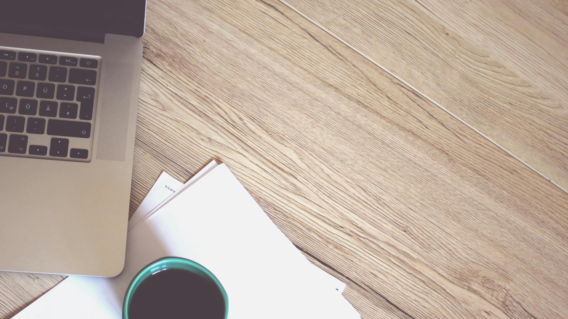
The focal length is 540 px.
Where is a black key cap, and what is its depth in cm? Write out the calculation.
Location: (69, 128)
Opposite edges: (47, 126), (90, 131)
Size in pixels = sqrt((90 - 47)**2 + (131 - 126)**2) = 43 px
Physical size ~ 3.9 cm
Distance = focal length * physical size / size in pixels = 540 * 3.9 / 43 = 49.0 cm
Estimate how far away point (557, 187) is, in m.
0.577
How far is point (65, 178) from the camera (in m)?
0.479
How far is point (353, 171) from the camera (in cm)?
55.2
